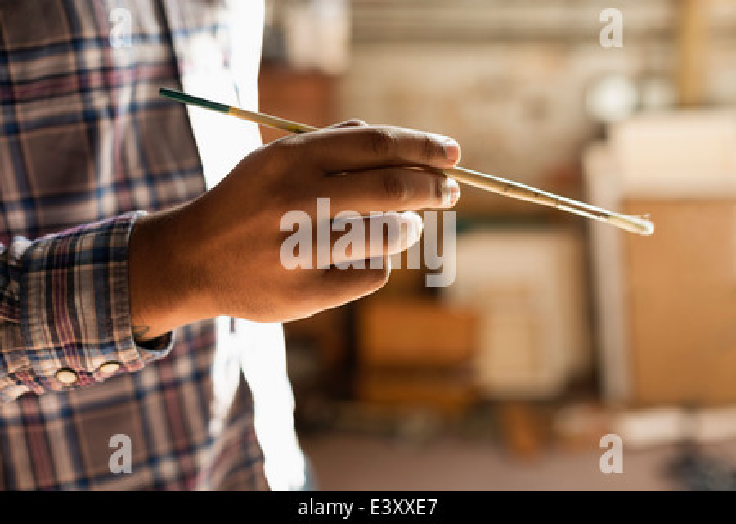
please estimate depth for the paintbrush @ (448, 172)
Approximately 54.2 centimetres.
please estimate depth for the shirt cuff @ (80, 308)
Approximately 53.2 centimetres.
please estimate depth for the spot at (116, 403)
Approximately 65.9 centimetres.
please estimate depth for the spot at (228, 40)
Approximately 69.8 centimetres.
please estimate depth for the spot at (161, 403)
Approximately 66.7 centimetres.
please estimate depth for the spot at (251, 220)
Approximately 50.0 centimetres.
